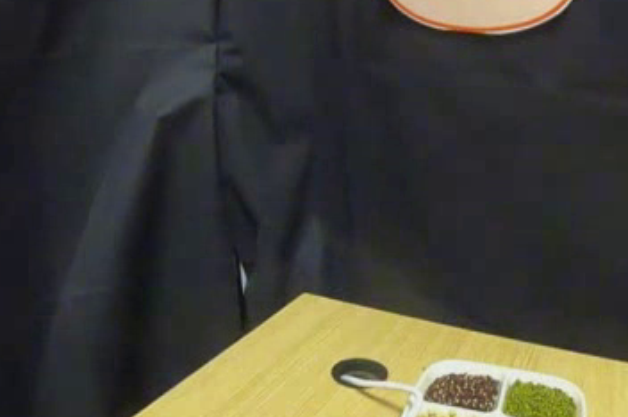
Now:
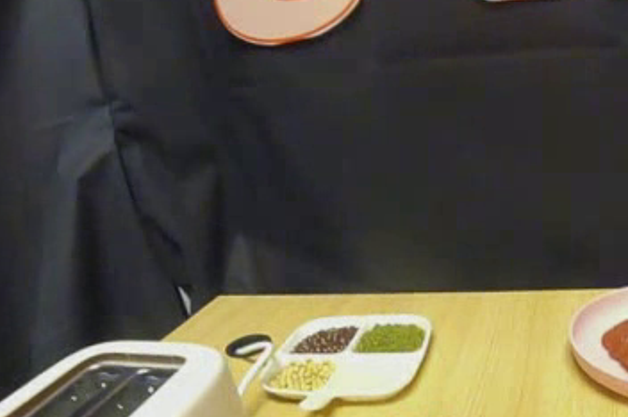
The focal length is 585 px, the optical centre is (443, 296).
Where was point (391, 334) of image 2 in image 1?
[539, 397]
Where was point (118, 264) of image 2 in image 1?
[181, 225]
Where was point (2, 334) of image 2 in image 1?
[28, 277]
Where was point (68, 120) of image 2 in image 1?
[165, 48]
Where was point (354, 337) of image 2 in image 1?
[497, 393]
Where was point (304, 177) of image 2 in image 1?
[426, 182]
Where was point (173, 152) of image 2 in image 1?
[275, 113]
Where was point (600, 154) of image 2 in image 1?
out of view
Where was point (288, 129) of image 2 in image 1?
[425, 125]
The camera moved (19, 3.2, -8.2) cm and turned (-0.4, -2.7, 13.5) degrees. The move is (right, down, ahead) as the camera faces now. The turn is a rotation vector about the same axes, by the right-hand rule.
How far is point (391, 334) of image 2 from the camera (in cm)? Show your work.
Match in image 1: (539, 397)
Lens distortion: too large to triangulate
Depth: about 60.3 cm
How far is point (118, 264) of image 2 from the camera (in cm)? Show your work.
Match in image 1: (181, 225)
Lens distortion: too large to triangulate
Depth: about 90.2 cm
